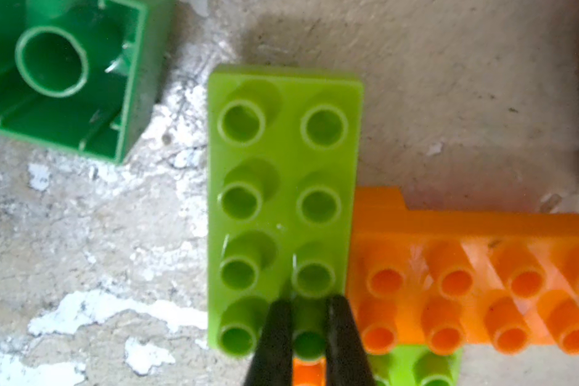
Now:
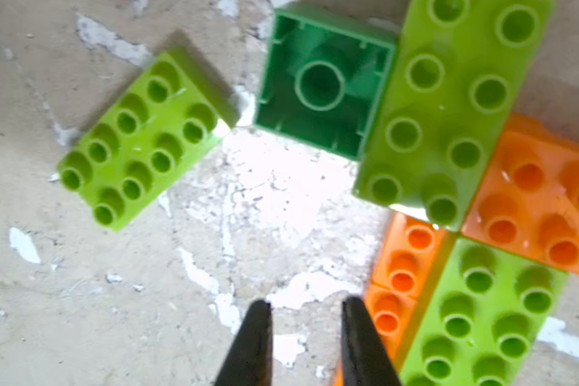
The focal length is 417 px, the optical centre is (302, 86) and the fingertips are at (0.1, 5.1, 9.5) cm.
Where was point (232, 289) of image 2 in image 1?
out of view
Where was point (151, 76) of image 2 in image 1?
out of view
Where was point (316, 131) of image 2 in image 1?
[59, 123]
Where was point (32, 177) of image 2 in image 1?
out of view
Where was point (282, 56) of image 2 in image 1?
out of view
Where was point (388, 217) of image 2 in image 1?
[182, 226]
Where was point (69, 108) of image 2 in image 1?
out of view
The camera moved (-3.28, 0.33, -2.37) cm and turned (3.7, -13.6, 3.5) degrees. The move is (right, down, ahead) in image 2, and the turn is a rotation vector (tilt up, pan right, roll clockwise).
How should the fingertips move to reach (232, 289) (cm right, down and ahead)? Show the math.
Same point in image 1: out of view, so can't triangulate
Estimated depth ≈ 16.2 cm
Right of the camera ≈ -2.7 cm
Down from the camera ≈ 7.4 cm
Offset = (right, down, depth) − fingertips = (-2.7, 7.4, 16.2) − (0.1, 5.1, 9.5) = (-2.8, 2.3, 6.7) cm
Would the fingertips close on that exact spot? no
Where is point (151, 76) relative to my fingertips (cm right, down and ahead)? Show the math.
Same point in image 1: out of view, so can't triangulate
Estimated depth ≈ 12.7 cm
Right of the camera = (x − centre x) × depth / focal length = (151 − 302) × 12.7 / 417 = -4.6 cm
Down from the camera = (y − centre y) × depth / focal length = (76 − 86) × 12.7 / 417 = -0.3 cm
Offset = (right, down, depth) − fingertips = (-4.6, -0.3, 12.7) − (0.1, 5.1, 9.5) = (-4.7, -5.4, 3.2) cm
Would the fingertips close on that exact spot? no
